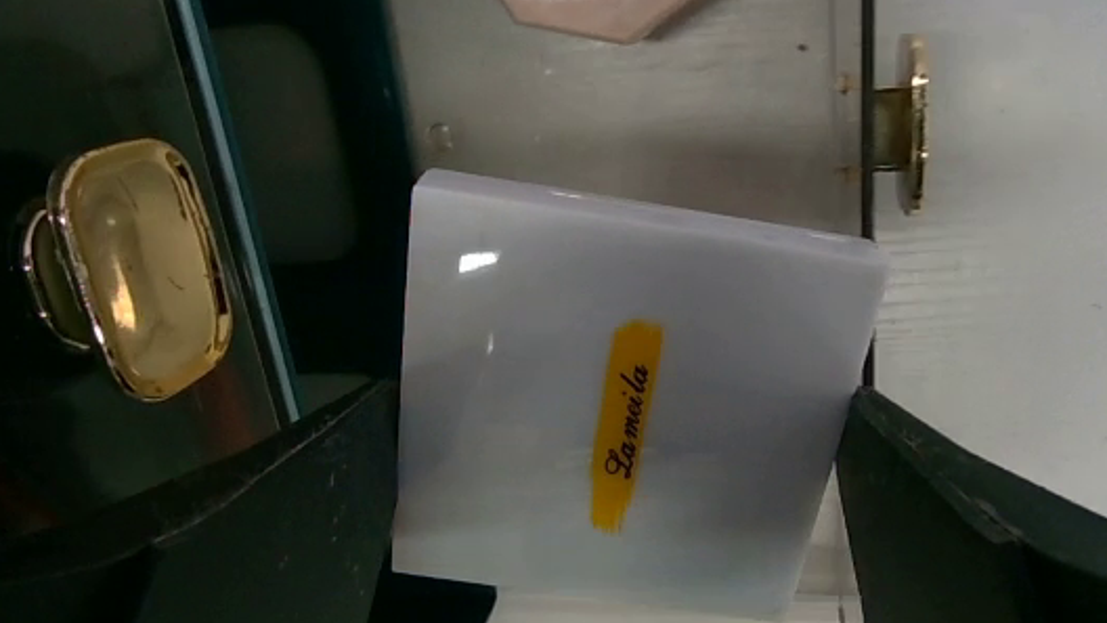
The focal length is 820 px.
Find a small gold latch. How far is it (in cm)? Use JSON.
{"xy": [900, 105], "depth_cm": 17.4}
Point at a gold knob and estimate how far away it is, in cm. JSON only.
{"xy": [122, 271], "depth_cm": 12.0}
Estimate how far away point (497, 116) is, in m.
0.232
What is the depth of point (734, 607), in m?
0.152
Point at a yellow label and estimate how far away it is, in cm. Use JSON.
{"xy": [634, 357], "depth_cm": 13.4}
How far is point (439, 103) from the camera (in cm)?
23.4
